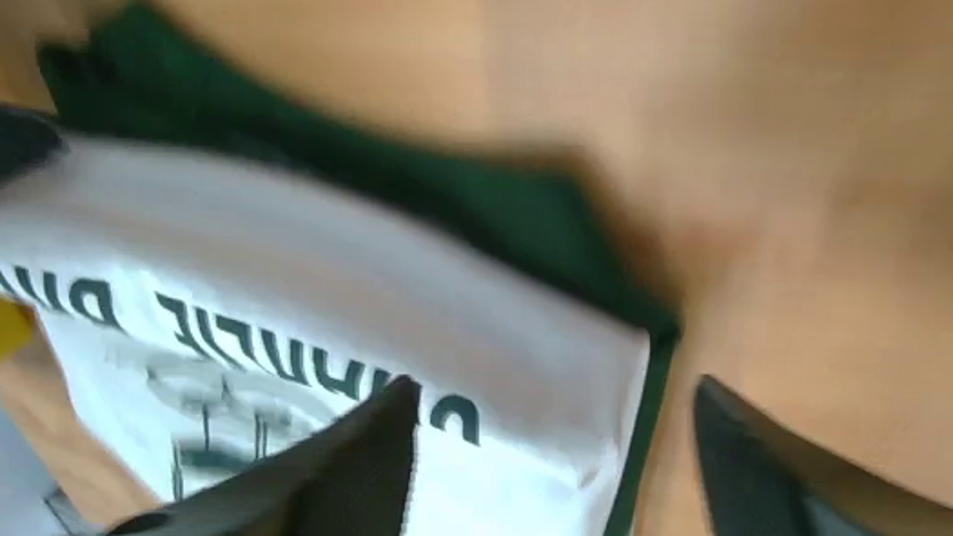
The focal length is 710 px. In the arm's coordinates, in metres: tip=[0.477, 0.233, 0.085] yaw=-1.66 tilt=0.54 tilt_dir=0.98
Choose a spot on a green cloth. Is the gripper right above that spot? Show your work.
Green cloth: pixel (140, 82)
Going straight down, the gripper lands at: (661, 249)
Offset right in the image ≈ -0.192 m
Offset up in the image ≈ 0.020 m
Image right, in the arm's axes = (cos(yaw), sin(yaw)) = (cos(-1.66), sin(-1.66)) = (-0.089, -0.996)
Image up, in the arm's axes = (-sin(yaw), cos(yaw)) = (0.996, -0.089)
Move = offset right · image right + offset up · image up = -0.192 · (-0.089, -0.996) + 0.020 · (0.996, -0.089) = (0.037, 0.189) m
Target = tip + move = (0.477, 0.233) + (0.037, 0.189) = (0.514, 0.422) m
Length of the move = √(0.037² + 0.189²) = 0.193 m
Lined up (within 0.02 m)? 0.193 ≥ 0.02, so no
